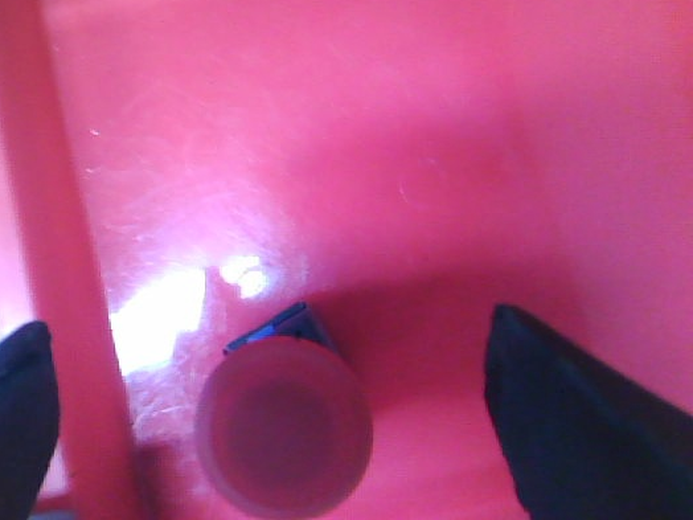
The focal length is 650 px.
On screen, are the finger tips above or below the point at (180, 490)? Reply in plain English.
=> The finger tips appear above the point at (180, 490) in the photo.
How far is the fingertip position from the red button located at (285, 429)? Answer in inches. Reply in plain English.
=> The Euclidean distance from the gripper fingertips to the red button located at (285, 429) is 1.0 inches.
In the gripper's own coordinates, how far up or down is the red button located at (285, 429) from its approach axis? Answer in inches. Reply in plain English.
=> In the end effector's frame, the vertical correction needed to align with the red button located at (285, 429) is 0.9 inches down.
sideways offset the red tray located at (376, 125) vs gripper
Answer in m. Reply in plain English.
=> The left-right offset of the red tray located at (376, 125) with respect to the end effector is 0.035 metres to the right.
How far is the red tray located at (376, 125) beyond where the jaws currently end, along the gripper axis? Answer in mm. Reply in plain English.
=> Measured along the approach axis, the fingertips are short of the red tray located at (376, 125) by 109 millimetres.
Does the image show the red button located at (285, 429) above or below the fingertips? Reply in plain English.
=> In the image, the red button located at (285, 429) is below the fingertips.
